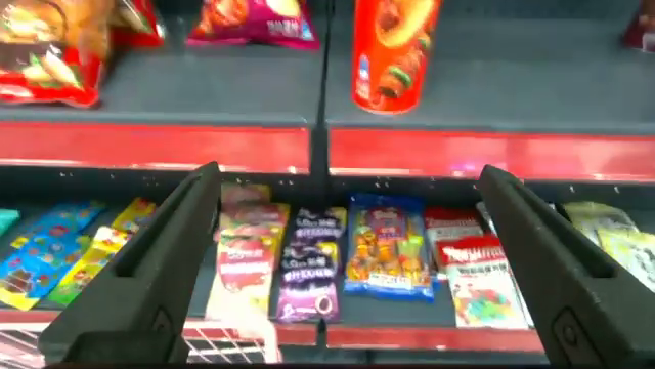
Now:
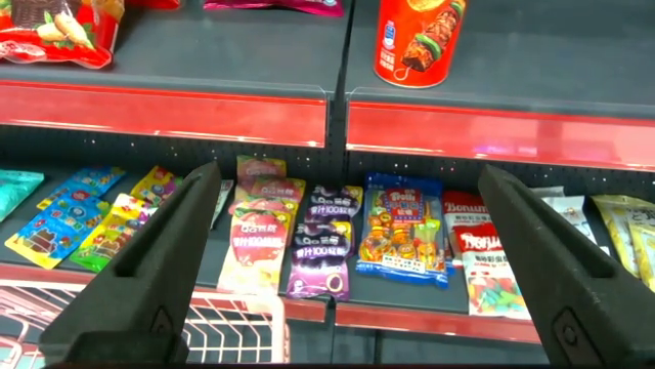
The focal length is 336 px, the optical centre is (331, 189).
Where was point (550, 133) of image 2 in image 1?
[518, 150]
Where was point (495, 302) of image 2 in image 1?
[480, 313]
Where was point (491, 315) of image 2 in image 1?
[477, 326]
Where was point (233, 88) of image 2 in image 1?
[219, 121]
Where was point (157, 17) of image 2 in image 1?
[140, 55]
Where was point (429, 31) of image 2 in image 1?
[399, 63]
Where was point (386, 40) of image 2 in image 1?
[361, 72]
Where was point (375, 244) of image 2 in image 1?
[361, 263]
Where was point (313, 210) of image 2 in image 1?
[299, 233]
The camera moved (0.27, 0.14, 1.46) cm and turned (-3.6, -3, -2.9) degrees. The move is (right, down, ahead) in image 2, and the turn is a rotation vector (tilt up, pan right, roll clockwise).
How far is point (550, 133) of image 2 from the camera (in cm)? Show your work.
Match in image 1: (518, 150)
Lens distortion: small
With the camera's turn undone = (518, 150) rotated by (3.6, 3, 2.9) degrees = (546, 137)
Disparity in x = 546 - 550 = -4 px, too small to triangulate
Depth by eye: about 26.6 cm
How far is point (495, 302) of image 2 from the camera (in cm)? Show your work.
Match in image 1: (480, 313)
Lens distortion: small
With the camera's turn undone = (480, 313) rotated by (3.6, 3, 2.9) degrees = (492, 300)
Disparity in x = 492 - 495 = -3 px, too small to triangulate
Depth by eye: about 57.3 cm
